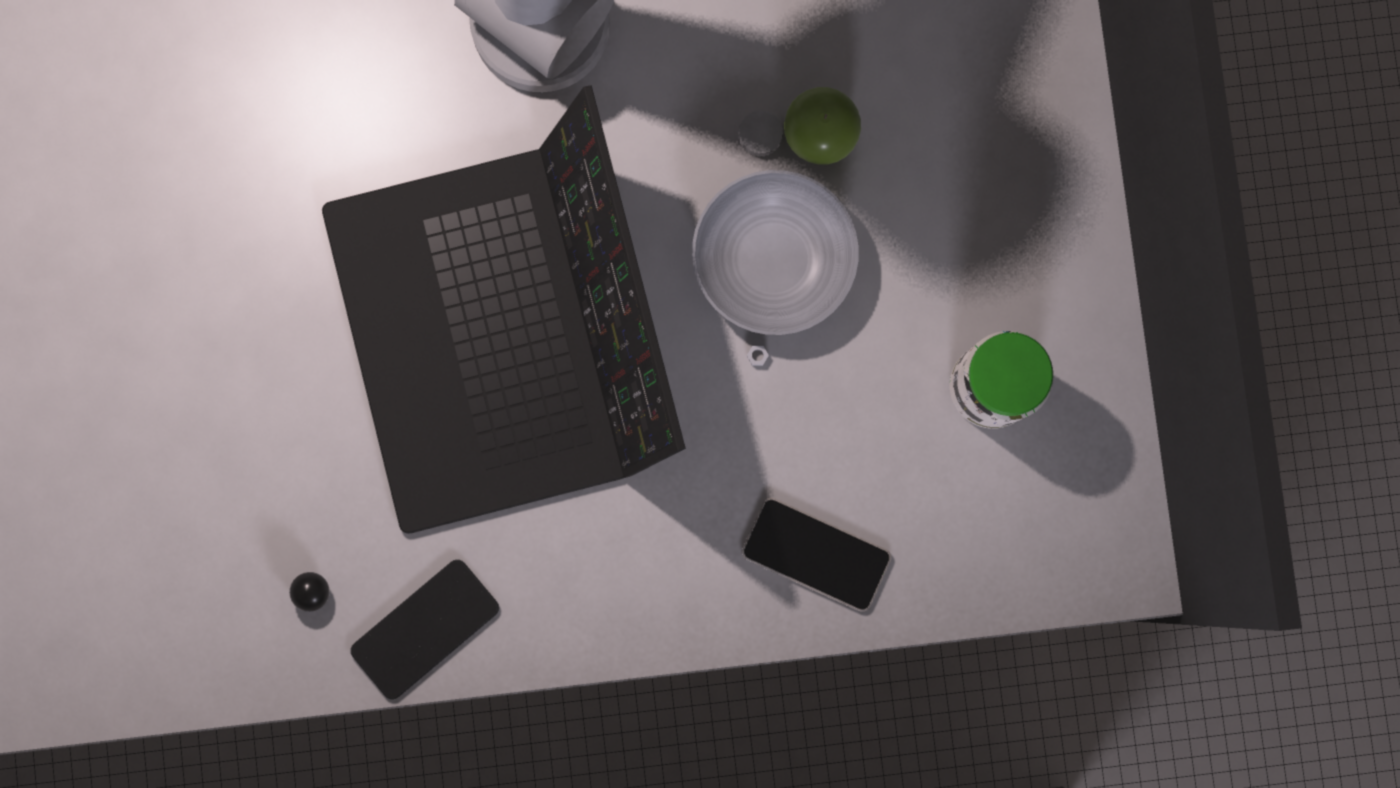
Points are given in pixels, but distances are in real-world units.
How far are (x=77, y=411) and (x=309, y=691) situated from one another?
1.215 feet

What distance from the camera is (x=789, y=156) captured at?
2.14 metres

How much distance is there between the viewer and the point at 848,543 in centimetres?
209.9

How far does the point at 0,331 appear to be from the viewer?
2.11 metres

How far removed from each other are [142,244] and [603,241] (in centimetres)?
50.2

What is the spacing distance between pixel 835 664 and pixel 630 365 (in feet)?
3.79

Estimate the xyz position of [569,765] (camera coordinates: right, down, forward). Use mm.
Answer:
(-189, 538, 3003)

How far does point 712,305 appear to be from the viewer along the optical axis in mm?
2082

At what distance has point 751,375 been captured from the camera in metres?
2.12

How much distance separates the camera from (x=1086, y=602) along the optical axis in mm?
2105

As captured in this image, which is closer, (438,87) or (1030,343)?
(1030,343)

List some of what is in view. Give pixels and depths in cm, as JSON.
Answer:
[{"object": "phone", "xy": [424, 629], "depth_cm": 208.4}, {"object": "laptop", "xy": [504, 329], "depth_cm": 210.9}]

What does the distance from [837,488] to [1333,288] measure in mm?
1288

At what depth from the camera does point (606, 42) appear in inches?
84.30

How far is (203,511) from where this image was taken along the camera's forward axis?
6.889ft

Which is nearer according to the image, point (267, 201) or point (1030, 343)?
point (1030, 343)

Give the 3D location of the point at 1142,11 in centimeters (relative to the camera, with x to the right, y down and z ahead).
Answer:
(42.5, -36.7, 199.2)
